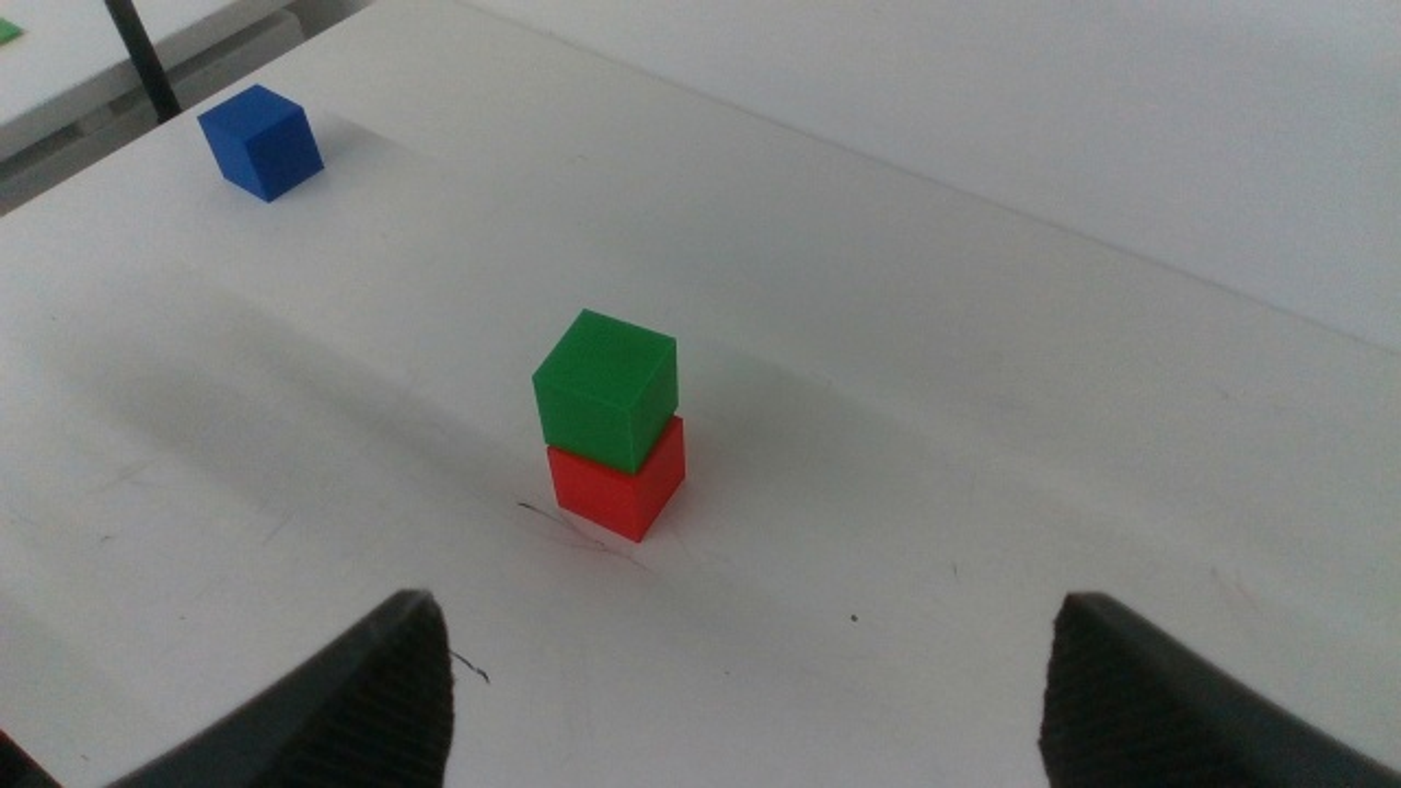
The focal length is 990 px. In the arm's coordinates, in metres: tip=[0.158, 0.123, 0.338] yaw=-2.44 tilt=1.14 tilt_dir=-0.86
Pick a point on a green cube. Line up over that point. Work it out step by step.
Green cube: pixel (605, 375)
Where the gripper would land: below the image
Error right in the image ≈ -0.055 m
Error up in the image ≈ 0.263 m
Image right, in the arm's axes = (cos(yaw), sin(yaw)) = (cos(-2.44), sin(-2.44)) = (-0.764, -0.645)
Image up, in the arm's axes = (-sin(yaw), cos(yaw)) = (0.645, -0.764)
Move = error right × image right + error up × image up = -0.055 × (-0.764, -0.645) + 0.263 × (0.645, -0.764) = (0.212, -0.165) m
New position = tip + move = (0.158, 0.123) + (0.212, -0.165) = (0.370, -0.042) m
Length of the move = √(0.212² + (-0.165)²) = 0.269 m
Lined up already (within 0.02 m)? 0.269 ≥ 0.02, so no
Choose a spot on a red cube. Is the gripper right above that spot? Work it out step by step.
Red cube: pixel (609, 495)
Where the gripper would land: below the image
Error right in the image ≈ -0.058 m
Error up in the image ≈ 0.252 m
Image right, in the arm's axes = (cos(yaw), sin(yaw)) = (cos(-2.44), sin(-2.44)) = (-0.764, -0.645)
Image up, in the arm's axes = (-sin(yaw), cos(yaw)) = (0.645, -0.764)
Move = error right × image right + error up × image up = -0.058 × (-0.764, -0.645) + 0.252 × (0.645, -0.764) = (0.207, -0.155) m
New position = tip + move = (0.158, 0.123) + (0.207, -0.155) = (0.365, -0.032) m
Length of the move = √(0.207² + (-0.155)²) = 0.259 m
Lined up (within 0.02 m)? 0.259 ≥ 0.02, so no
